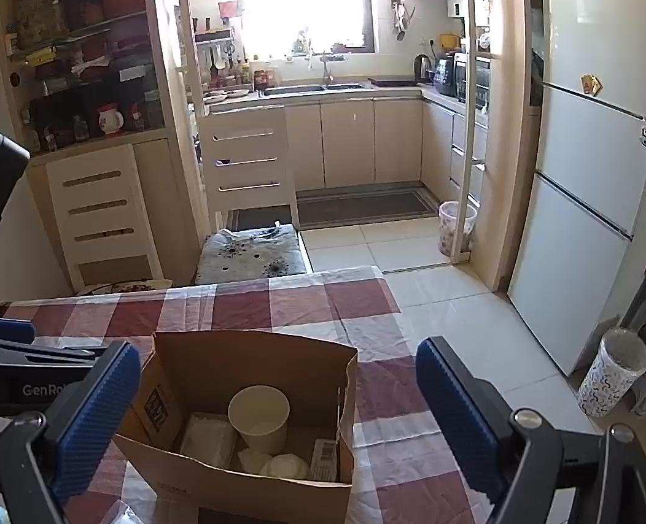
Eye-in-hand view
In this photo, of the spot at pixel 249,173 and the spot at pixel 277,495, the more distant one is the spot at pixel 249,173.
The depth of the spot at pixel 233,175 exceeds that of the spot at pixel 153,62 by 1.3 ft.
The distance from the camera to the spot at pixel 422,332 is 5.2 ft.
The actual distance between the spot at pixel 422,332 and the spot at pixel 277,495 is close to 4.6 ft.
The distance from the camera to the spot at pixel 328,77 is 8.9 ft.
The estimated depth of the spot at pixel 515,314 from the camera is 5.3 ft.
